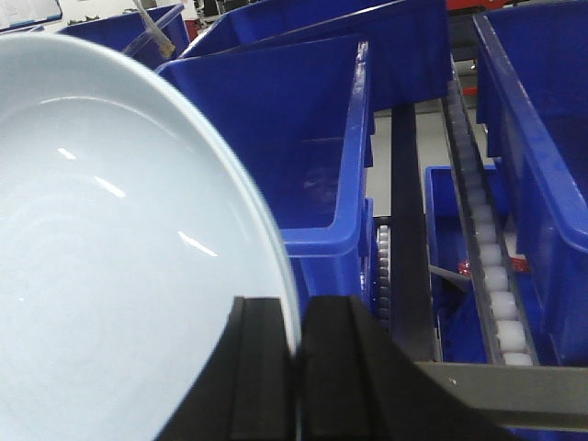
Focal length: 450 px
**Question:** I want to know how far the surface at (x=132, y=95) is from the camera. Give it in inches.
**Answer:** 5 in

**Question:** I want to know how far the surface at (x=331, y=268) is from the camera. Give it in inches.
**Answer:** 14 in

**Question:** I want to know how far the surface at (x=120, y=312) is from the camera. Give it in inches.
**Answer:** 6 in

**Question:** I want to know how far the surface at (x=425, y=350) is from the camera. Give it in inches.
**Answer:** 16 in

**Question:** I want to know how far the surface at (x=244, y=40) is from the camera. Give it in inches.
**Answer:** 43 in

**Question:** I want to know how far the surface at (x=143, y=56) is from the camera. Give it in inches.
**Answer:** 37 in

